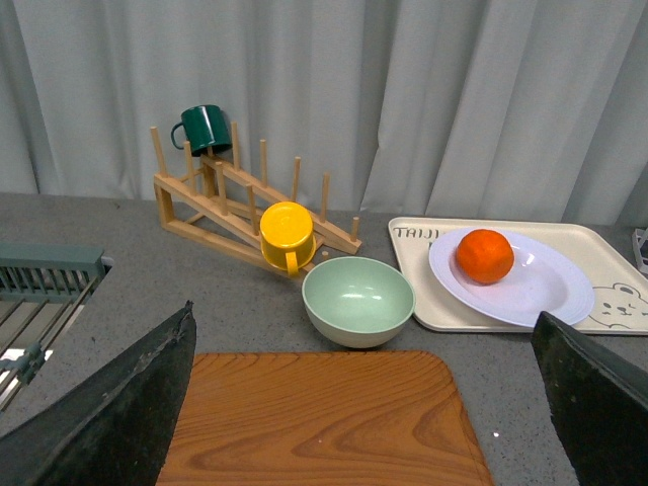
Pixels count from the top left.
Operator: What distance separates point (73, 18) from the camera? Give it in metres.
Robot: It's 0.604 metres away.
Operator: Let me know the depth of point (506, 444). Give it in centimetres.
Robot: Close to 38.7 centimetres.
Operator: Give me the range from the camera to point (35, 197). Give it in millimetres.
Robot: About 758 millimetres.
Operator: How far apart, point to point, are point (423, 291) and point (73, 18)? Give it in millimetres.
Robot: About 663 millimetres apart.
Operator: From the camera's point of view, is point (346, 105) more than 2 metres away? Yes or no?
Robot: No
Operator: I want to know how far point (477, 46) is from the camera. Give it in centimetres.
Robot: It's roughly 60.1 centimetres from the lens.
